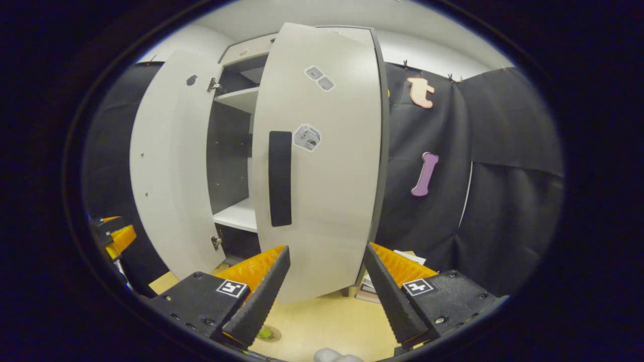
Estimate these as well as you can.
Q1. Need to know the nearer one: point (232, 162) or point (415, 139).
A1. Point (232, 162)

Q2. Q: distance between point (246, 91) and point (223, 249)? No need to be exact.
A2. Around 10 inches

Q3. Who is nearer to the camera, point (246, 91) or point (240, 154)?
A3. Point (246, 91)

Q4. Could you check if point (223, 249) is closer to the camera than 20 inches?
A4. Yes

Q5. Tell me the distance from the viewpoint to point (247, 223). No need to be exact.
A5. Around 7 inches

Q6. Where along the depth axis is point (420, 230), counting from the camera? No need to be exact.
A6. Around 15 inches

